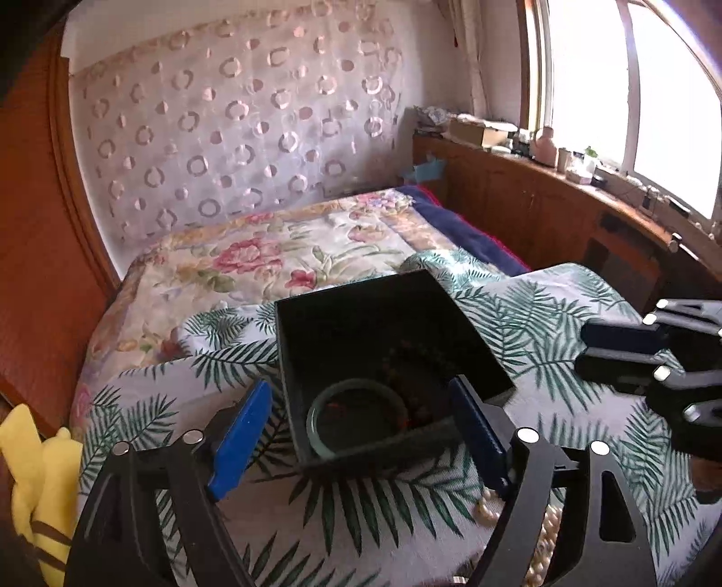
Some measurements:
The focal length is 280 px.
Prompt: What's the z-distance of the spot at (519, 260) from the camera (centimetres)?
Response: About 85 centimetres

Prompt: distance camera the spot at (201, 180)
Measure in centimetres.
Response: About 150 centimetres

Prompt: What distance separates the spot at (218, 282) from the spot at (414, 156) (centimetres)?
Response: About 182 centimetres

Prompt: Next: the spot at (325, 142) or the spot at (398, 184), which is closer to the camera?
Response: The spot at (325, 142)

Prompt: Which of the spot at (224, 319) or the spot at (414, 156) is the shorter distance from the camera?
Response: The spot at (224, 319)

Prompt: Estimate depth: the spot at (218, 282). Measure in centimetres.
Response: About 81 centimetres

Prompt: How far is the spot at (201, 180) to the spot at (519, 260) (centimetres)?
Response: About 188 centimetres

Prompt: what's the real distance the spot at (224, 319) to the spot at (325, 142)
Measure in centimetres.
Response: About 159 centimetres

